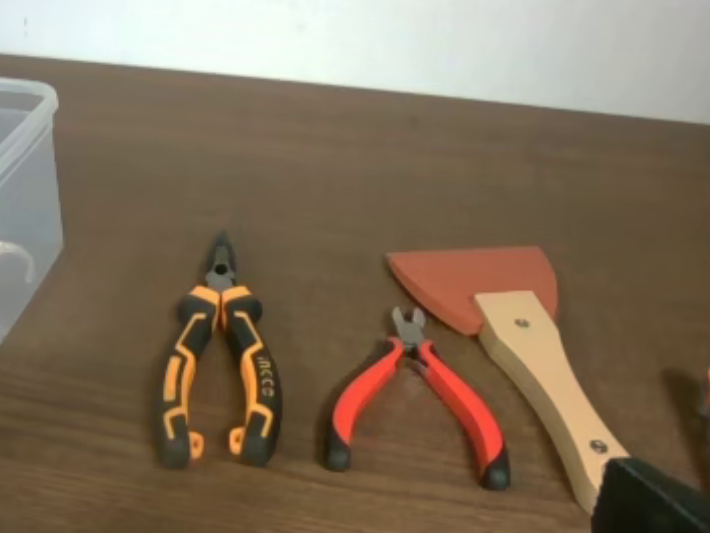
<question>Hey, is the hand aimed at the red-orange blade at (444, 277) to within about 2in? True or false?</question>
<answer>false</answer>
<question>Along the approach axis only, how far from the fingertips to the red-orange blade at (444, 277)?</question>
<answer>roughly 261mm</answer>
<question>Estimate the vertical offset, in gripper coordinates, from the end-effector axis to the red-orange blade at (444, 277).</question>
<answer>99mm down</answer>
